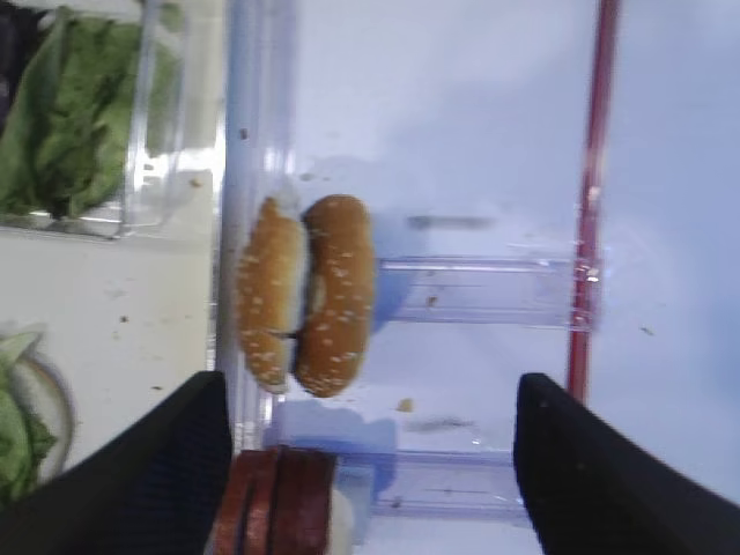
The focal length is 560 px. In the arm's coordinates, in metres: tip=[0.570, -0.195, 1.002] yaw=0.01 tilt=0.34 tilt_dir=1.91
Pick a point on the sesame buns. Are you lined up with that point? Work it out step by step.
Sesame buns: at (342, 289)
Where the gripper would land: (409, 299)
Error right in the picture ≈ -0.023 m
Error up in the picture ≈ 0.014 m
Picture right, in the arm's axes = (cos(yaw), sin(yaw)) = (cos(0.01), sin(0.01)) = (1.000, 0.010)
Picture up, in the arm's axes = (-sin(yaw), cos(yaw)) = (-0.010, 1.000)
Move = error right × picture right + error up × picture up = -0.023 × (1.000, 0.010) + 0.014 × (-0.010, 1.000) = (-0.023, 0.014) m
New position = tip + move = (0.570, -0.195) + (-0.023, 0.014) = (0.547, -0.181) m
Distance to move = √((-0.023)² + 0.014²) = 0.027 m
Lined up (within 0.02 m)? 0.027 ≥ 0.02, so no
